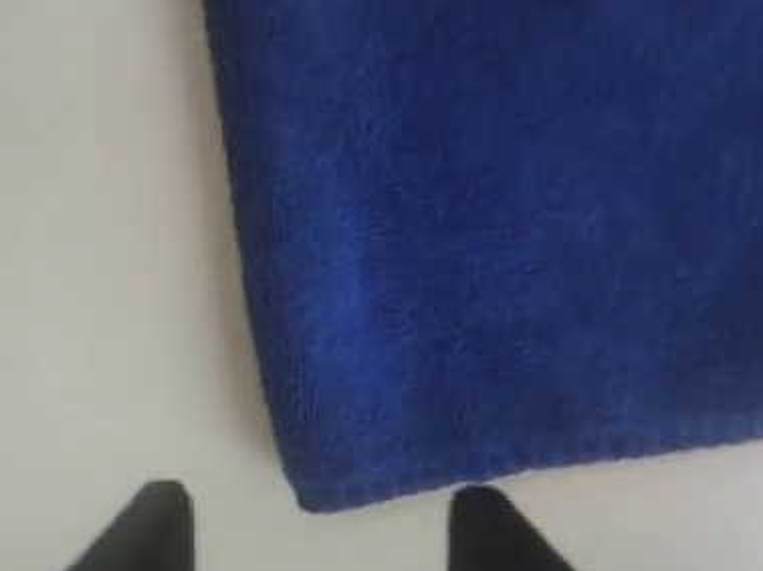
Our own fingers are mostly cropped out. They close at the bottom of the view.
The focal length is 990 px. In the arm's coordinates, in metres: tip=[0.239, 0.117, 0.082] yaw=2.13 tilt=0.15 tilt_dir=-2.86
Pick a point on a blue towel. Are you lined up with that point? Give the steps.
Blue towel: at (596, 132)
Where the gripper would land: (293, 377)
Gap right in the image ≈ 0.058 m
Gap up in the image ≈ 0.049 m
Image right, in the arm's axes = (cos(yaw), sin(yaw)) = (cos(2.13), sin(2.13)) = (-0.531, 0.848)
Image up, in the arm's axes = (-sin(yaw), cos(yaw)) = (-0.848, -0.531)
Move = gap right * image right + gap up * image up = 0.058 * (-0.531, 0.848) + 0.049 * (-0.848, -0.531) = (-0.072, 0.023) m
Target = tip + move = (0.239, 0.117) + (-0.072, 0.023) = (0.167, 0.140) m
Distance to move = sqrt((-0.072)^2 + 0.023^2) = 0.076 m
Lined up (within 0.02 m)? 0.076 >= 0.02, so no
